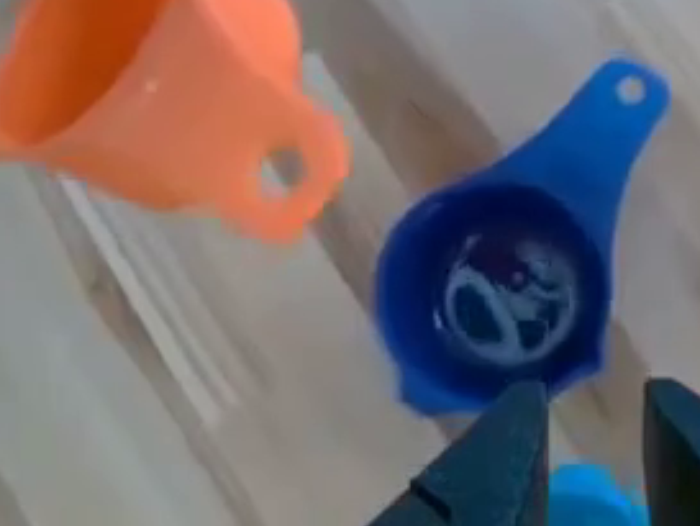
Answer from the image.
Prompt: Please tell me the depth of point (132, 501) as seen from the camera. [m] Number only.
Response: 0.395

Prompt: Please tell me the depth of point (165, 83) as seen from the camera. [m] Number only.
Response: 0.195

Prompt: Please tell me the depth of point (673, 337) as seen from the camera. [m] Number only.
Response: 0.321

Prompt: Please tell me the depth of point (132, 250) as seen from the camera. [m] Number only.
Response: 0.402

